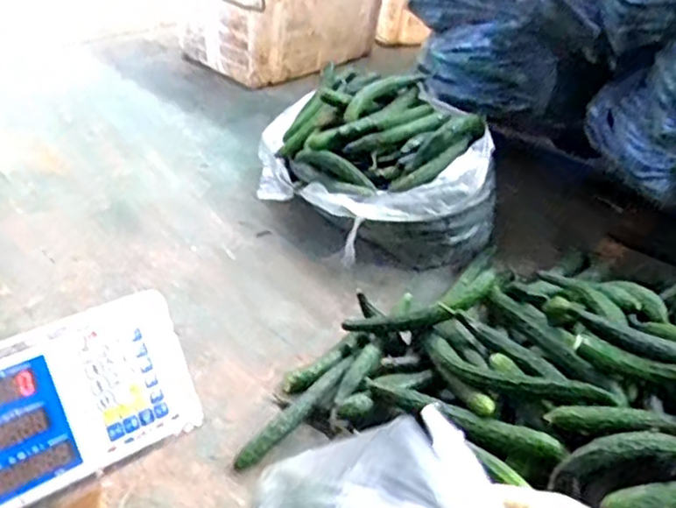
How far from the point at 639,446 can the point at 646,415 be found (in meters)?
0.070

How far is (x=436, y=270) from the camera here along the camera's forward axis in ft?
4.846

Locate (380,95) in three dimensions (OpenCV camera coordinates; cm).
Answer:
(9.6, -35.6, 152.3)

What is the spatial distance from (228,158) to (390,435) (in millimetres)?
1309

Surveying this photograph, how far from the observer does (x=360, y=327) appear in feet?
3.933

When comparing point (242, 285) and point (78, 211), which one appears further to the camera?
point (78, 211)

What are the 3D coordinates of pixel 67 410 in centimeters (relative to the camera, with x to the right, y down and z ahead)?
(-25.0, 14.5, 62.5)

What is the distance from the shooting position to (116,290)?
4.298 feet

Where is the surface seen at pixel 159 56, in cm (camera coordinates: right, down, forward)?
(-58.3, -64.6, 220.9)

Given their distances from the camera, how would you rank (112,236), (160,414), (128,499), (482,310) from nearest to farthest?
(160,414)
(128,499)
(482,310)
(112,236)

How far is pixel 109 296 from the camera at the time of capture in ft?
4.237

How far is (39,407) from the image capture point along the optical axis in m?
0.610

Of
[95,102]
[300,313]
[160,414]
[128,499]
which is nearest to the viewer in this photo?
[160,414]

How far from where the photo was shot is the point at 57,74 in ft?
6.648

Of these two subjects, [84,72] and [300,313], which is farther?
[84,72]

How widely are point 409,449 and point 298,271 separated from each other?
0.980 meters

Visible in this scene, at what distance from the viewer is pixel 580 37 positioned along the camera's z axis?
1580mm

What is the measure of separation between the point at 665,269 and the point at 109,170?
4.760ft

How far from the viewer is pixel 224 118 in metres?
2.037

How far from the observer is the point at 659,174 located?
163.6 centimetres

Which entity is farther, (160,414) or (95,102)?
(95,102)

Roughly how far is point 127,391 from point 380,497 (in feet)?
1.064

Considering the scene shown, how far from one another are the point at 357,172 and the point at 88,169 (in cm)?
66.9
